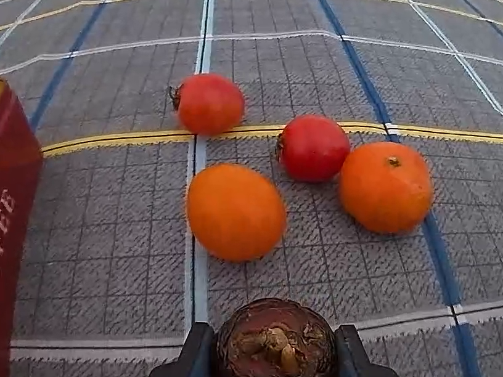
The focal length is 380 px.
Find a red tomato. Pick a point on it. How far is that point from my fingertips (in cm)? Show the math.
Where the fingertips would meet: at (270, 334), depth: about 13.1 cm
Red tomato: at (312, 145), depth: about 15.6 cm
Forward = object depth - fingertip depth = 15.6 - 13.1 = 2.5 cm
Right of the fingertips: about 1.8 cm
Down from the fingertips: about -7.3 cm
Total distance = sqrt(forward^2 + right^2 + down^2) = sqrt(2.5^2 + 1.8^2 + (-7.3)^2) = 7.9 cm
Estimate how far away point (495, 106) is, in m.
0.23
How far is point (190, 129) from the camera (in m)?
0.18
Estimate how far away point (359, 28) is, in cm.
27.2
